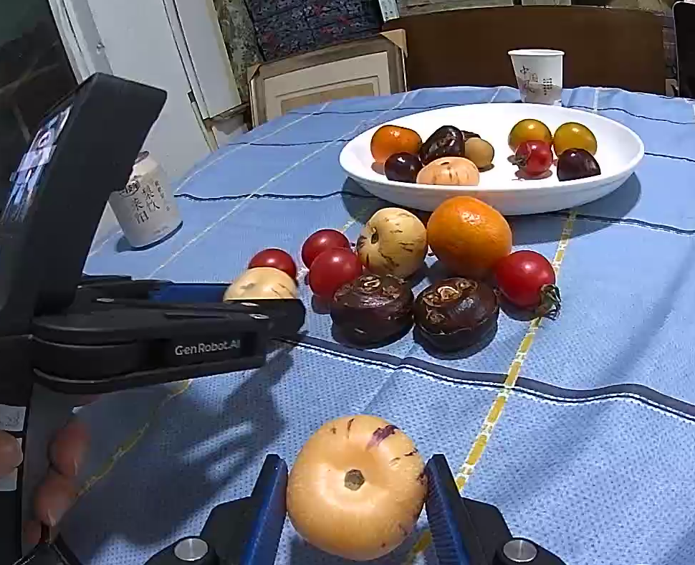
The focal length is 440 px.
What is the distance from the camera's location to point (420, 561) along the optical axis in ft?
0.392

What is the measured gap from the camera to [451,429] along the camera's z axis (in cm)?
16.5

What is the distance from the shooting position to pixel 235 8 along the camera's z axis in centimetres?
155.2

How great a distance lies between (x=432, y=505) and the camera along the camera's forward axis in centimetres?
9.7

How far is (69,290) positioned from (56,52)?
62.06 inches

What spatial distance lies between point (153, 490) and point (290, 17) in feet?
5.946

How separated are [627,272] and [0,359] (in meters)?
0.286

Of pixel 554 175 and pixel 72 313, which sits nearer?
pixel 72 313

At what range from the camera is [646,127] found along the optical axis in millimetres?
421

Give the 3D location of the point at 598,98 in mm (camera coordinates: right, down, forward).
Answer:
(358, -285, 532)

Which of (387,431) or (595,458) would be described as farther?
(595,458)

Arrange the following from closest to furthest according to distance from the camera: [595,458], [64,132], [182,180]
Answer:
[64,132] → [595,458] → [182,180]

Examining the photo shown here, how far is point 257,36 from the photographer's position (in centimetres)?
165.1

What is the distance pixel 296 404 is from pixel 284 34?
179.1cm

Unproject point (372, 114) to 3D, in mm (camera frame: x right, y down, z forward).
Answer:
(37, -262, 649)

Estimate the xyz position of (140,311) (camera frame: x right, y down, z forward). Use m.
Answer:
(-0.068, 0.007, 0.133)

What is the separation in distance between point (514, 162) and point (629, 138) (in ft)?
0.365

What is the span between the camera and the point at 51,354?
10.4 cm

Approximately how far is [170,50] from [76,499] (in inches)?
64.73

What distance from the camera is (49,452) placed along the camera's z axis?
12.4 centimetres

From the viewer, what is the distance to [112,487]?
176 mm

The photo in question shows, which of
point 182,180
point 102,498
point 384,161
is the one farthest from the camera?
point 182,180

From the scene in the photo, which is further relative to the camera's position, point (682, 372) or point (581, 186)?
point (581, 186)
